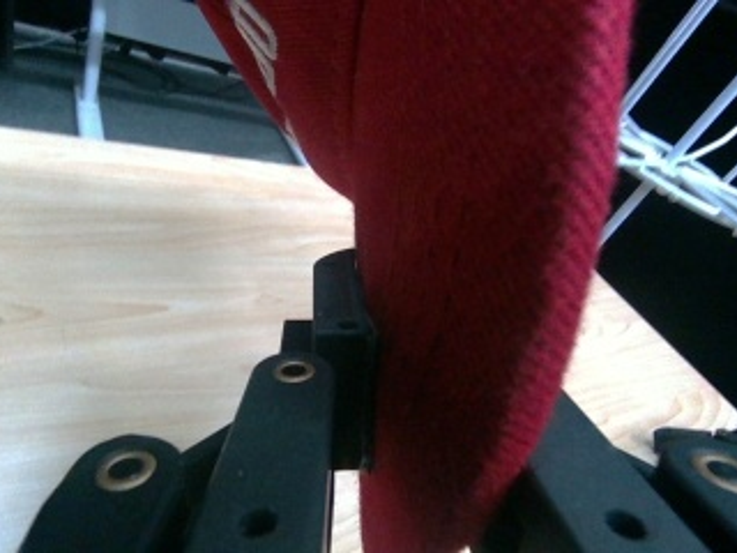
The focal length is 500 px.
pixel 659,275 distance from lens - 127.3 centimeters.
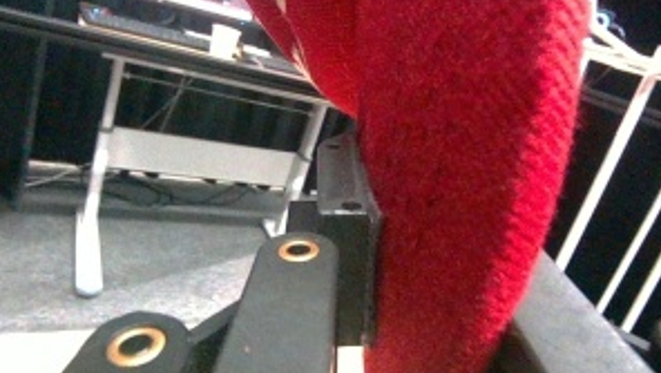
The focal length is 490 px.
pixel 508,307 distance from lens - 6.4 centimeters.
